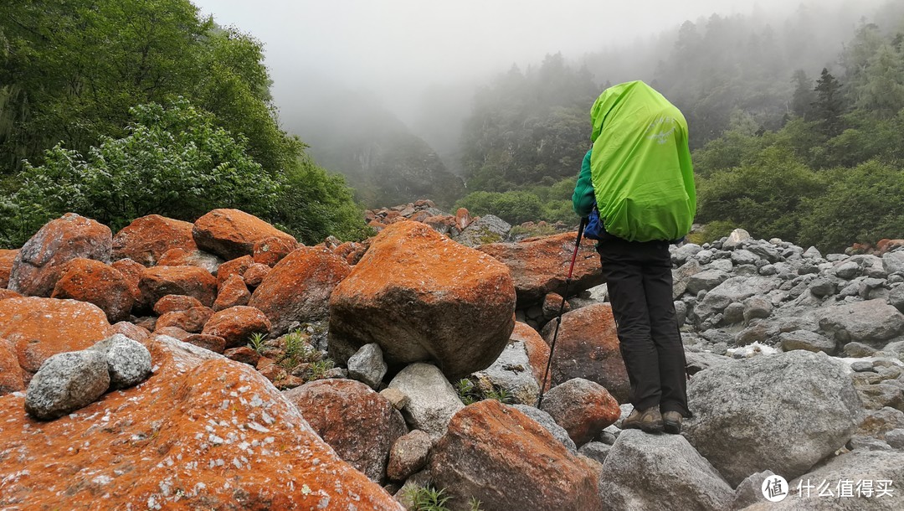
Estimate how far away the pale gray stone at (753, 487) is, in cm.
269.5
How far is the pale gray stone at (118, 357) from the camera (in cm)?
237.3
